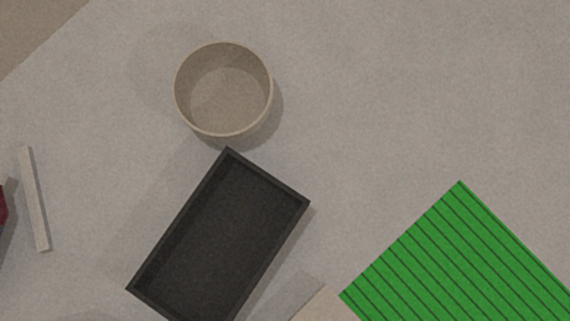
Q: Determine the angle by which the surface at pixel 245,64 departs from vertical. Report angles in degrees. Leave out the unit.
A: 14
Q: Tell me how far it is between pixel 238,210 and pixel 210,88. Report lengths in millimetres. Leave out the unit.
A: 143
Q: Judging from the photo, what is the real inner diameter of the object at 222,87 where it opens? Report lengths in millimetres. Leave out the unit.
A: 99
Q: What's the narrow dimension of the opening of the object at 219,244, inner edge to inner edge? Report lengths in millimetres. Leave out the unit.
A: 93
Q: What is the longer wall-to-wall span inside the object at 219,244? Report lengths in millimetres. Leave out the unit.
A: 163
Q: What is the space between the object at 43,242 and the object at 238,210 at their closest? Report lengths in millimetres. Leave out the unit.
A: 98
